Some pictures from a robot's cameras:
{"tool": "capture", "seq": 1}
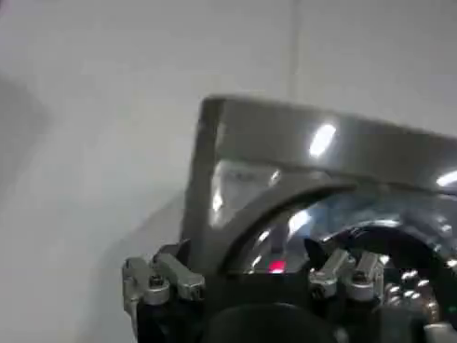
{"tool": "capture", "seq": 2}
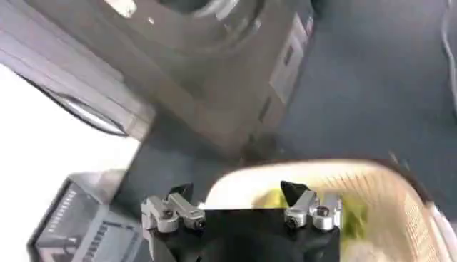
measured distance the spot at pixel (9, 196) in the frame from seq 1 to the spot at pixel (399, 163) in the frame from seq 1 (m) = 1.241
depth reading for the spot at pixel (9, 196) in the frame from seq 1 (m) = 1.111
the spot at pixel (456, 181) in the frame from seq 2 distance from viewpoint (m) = 0.340
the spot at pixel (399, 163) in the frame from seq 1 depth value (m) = 0.598
